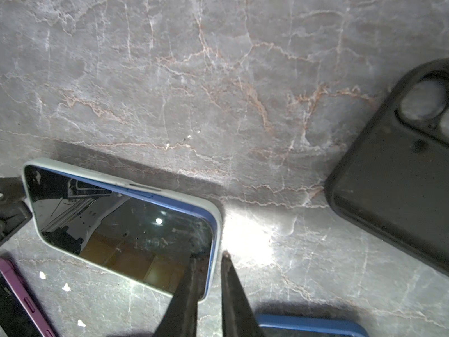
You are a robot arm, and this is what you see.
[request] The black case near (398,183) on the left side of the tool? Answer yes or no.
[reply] no
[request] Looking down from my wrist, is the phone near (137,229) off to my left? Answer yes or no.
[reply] yes
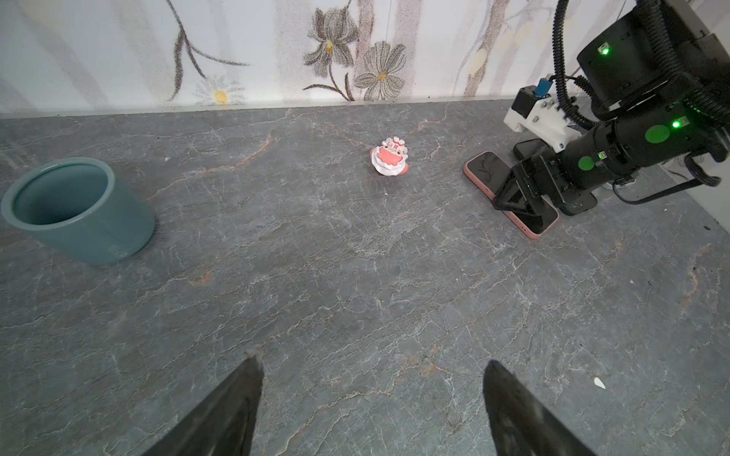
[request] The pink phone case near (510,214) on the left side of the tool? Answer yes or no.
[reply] no
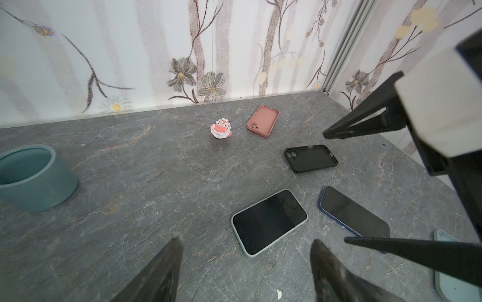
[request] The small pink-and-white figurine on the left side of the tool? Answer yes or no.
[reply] yes
